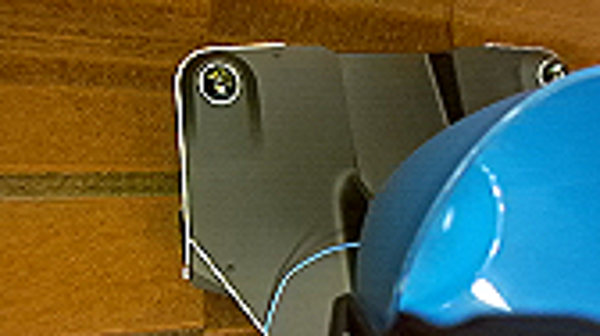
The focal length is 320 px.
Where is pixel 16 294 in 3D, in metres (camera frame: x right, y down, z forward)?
(-0.533, 0.238, 0.607)

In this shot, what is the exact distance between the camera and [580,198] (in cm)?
15.3

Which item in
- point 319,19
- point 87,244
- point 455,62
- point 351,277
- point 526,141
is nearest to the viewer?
point 526,141

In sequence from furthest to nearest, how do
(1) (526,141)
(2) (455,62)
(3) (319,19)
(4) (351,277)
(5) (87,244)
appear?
(3) (319,19) > (5) (87,244) > (2) (455,62) > (4) (351,277) > (1) (526,141)

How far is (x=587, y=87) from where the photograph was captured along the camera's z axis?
0.118 m

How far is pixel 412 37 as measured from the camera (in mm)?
824

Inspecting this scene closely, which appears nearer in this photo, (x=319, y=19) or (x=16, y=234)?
(x=16, y=234)

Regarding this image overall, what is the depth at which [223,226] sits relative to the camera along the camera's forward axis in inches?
15.29

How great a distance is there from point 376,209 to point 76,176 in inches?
27.07

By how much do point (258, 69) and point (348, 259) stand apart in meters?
0.273

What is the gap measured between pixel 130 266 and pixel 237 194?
1.307ft

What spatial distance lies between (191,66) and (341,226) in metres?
0.279

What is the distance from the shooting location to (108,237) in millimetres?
644

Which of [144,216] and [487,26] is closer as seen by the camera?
[144,216]

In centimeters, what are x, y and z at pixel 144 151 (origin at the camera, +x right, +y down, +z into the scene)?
(-31.8, -3.3, 66.4)

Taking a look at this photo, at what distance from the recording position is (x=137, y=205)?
0.657m

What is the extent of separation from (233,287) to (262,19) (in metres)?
0.596

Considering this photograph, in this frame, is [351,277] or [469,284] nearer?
[469,284]

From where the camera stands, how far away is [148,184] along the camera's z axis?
0.663 metres

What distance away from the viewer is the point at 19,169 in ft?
2.015

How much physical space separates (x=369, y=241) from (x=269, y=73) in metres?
0.354

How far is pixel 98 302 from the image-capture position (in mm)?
636

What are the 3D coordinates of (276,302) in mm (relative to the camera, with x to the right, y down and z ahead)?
(-27, 158, 381)
